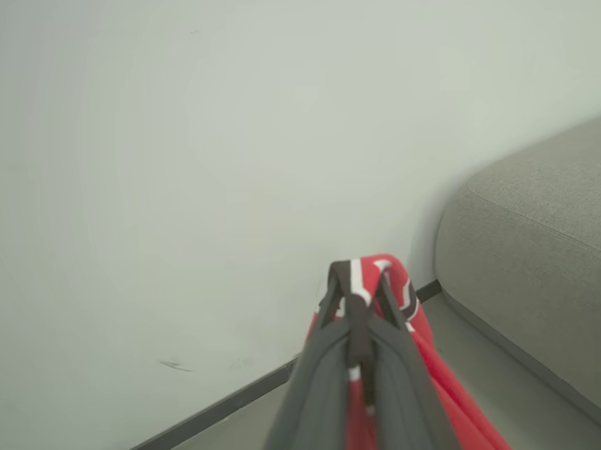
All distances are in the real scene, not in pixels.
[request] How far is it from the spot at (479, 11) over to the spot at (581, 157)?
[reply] 295 mm
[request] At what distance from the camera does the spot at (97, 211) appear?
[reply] 458 mm
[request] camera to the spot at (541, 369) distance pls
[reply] 547 mm
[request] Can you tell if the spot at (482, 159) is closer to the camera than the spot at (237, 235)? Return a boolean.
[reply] false
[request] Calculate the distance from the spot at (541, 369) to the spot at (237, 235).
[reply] 560 mm
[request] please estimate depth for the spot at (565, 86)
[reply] 665 mm
